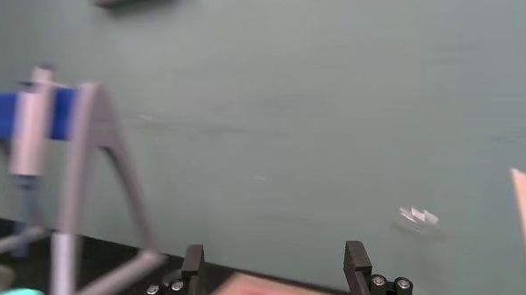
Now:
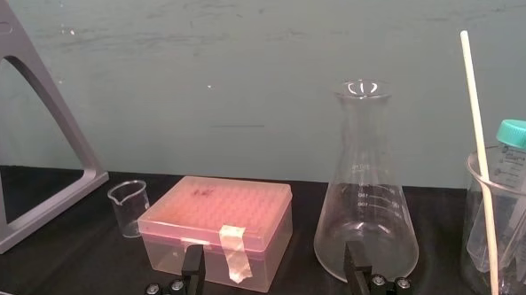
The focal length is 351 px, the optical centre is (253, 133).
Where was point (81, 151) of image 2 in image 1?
[145, 232]
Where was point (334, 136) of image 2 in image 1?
[386, 242]
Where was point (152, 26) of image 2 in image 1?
[219, 118]
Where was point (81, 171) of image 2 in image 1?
[139, 249]
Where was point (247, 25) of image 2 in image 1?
[307, 126]
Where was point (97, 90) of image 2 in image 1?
[160, 169]
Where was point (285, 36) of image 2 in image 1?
[341, 140]
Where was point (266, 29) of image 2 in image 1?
[324, 131]
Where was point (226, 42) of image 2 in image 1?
[285, 139]
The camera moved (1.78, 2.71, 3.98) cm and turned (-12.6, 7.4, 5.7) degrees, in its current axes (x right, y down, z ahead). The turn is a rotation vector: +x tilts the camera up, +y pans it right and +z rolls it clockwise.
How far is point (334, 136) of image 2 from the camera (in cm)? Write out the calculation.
Same point in image 1: (386, 242)
Lens distortion: small
With the camera's turn undone = (386, 242) rotated by (12.6, -7.4, -5.7) degrees = (338, 149)
Parallax in y = 149 − 136 = 13 px
Pixels from centre = 149 − 133 = 16 px
Depth = (focal length × move down − pixels from centre × move ahead) ÷ parallax = (351 × 2.71 − 16 × 3.98) ÷ 13 = (951.21 − 63.68) ÷ 13 = 887.53 ÷ 13 = 68.3 cm
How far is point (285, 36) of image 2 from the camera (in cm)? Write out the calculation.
Same point in image 1: (341, 140)
Lens distortion: small
With the camera's turn undone = (341, 140) rotated by (12.6, -7.4, -5.7) degrees = (292, 56)
Parallax in y = 56 − 36 = 20 px
Pixels from centre = 56 − 133 = -77 px
Depth = (focal length × move down − pixels from centre × move ahead) ÷ parallax = (351 × 2.71 − (-77) × 3.98) ÷ 20 = (951.21 − (-306.46)) ÷ 20 = 1257.67 ÷ 20 = 62.9 cm
